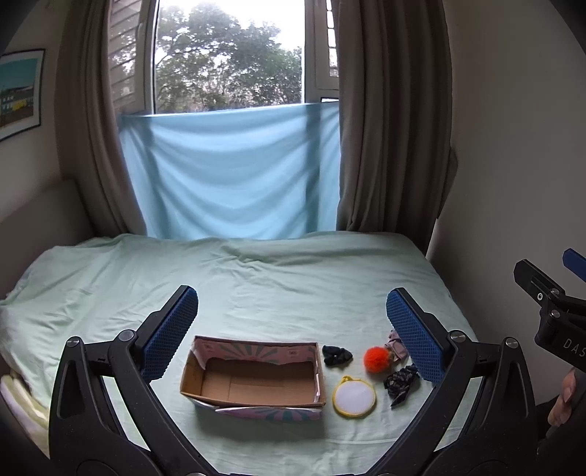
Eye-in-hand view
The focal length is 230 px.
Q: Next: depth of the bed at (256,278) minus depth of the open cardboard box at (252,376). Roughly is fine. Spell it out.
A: thirty-five centimetres
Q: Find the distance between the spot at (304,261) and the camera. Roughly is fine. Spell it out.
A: eighty-nine centimetres
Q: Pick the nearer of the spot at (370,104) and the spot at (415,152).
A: the spot at (370,104)
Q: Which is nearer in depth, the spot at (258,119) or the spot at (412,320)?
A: the spot at (412,320)
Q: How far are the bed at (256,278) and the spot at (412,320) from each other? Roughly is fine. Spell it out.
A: seventy-nine centimetres
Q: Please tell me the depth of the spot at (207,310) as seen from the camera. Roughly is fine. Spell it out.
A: sixty-eight centimetres
